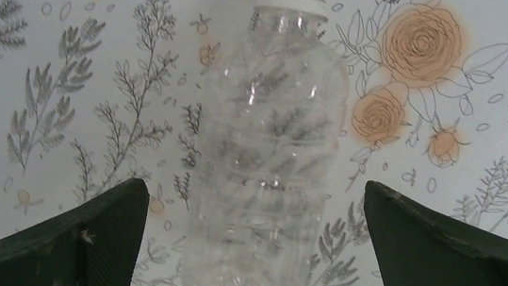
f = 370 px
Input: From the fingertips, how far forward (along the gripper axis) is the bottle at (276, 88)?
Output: Projected onto the approach axis, the distance from the fingertips to the bottle at (276, 88) comes to 7.0 cm.
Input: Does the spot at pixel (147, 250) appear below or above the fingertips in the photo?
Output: In the photo, the spot at pixel (147, 250) is below the fingertips.
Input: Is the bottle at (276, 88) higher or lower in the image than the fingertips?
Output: In the image, the bottle at (276, 88) appears higher than the fingertips.
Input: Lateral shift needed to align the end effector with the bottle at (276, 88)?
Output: Seen from the wrist camera, the bottle at (276, 88) is offset from the fingertips by 1.2 cm right.
